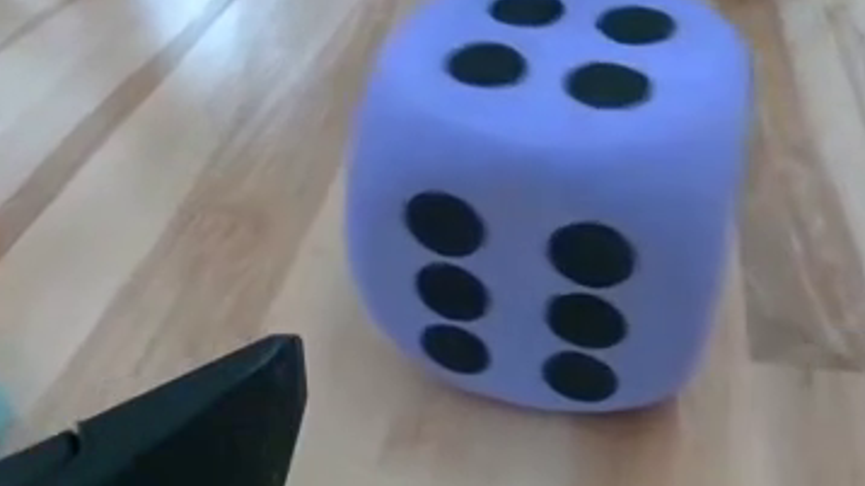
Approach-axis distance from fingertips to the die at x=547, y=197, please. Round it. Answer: 4cm
